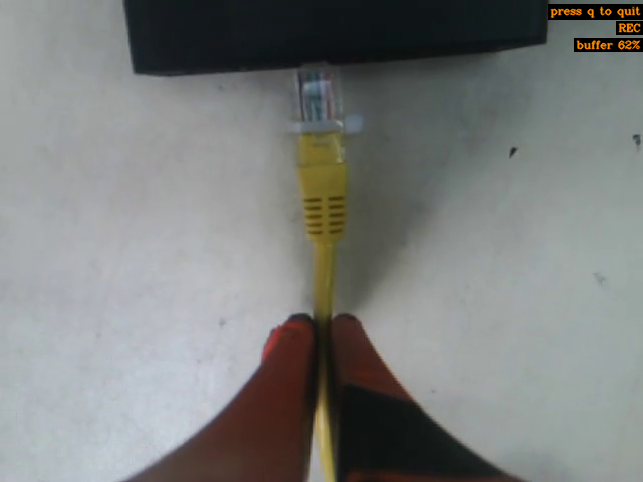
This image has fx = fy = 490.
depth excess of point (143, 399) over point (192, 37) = 4.0 cm
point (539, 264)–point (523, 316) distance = 1.6 cm
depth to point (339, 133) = 10.8 cm
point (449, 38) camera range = 10.0 cm
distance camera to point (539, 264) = 13.8 cm
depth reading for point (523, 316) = 14.1 cm
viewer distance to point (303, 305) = 13.5 cm
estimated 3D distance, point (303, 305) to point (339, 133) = 5.1 cm
